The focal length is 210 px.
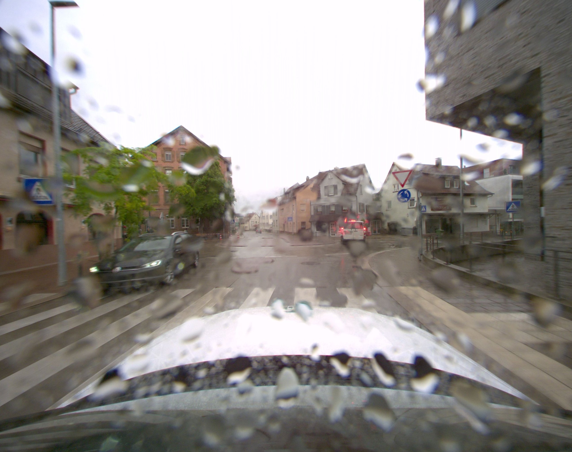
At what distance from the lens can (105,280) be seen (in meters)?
5.00

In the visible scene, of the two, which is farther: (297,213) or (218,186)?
(297,213)

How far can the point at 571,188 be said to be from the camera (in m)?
5.06

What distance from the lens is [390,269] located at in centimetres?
689

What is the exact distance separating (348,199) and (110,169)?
80.4ft

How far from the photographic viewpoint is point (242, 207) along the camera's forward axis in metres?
39.5

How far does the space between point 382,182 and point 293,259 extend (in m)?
5.20

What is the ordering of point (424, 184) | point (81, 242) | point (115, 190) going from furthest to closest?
point (424, 184), point (81, 242), point (115, 190)

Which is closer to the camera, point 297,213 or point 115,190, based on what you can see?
point 115,190

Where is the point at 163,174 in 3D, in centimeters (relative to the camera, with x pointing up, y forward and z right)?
(221, 961, -566)

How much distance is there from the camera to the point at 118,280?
5.11 meters

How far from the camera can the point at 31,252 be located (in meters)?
9.05

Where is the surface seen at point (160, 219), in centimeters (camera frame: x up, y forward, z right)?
(79, 2963, -1791)

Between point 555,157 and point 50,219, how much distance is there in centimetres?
1849

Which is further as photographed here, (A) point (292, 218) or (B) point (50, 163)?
(A) point (292, 218)

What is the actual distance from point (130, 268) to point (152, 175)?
6697 mm

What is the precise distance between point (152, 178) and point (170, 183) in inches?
58.8

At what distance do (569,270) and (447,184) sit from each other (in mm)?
28193

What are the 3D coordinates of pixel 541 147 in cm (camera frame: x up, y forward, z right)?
(193, 542, 638)

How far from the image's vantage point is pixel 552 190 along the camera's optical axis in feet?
17.5

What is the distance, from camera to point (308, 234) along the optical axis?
3741 centimetres

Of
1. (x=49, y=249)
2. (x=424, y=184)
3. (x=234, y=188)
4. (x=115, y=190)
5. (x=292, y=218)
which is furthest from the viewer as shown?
(x=292, y=218)

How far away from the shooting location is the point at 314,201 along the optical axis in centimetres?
3137
